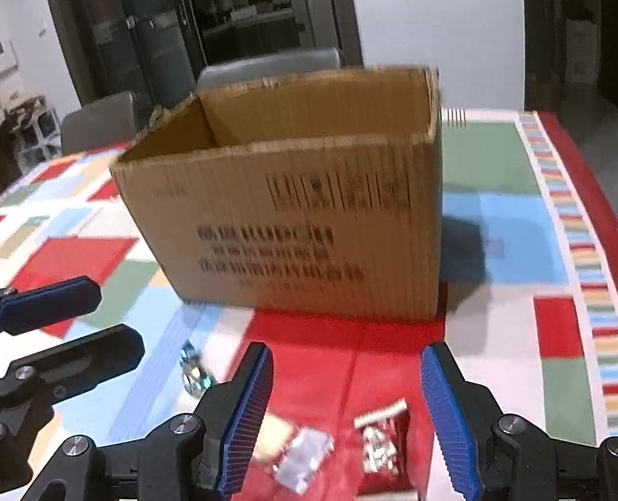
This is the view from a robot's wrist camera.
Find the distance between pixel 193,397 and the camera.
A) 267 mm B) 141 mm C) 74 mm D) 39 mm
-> A
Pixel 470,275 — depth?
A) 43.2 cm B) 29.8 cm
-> B
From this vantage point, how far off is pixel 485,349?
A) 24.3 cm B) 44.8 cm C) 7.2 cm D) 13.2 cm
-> A
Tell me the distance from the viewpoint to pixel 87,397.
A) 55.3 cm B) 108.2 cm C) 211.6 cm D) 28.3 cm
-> D
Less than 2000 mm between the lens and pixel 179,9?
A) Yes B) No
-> A
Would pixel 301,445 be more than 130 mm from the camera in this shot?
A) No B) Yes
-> B
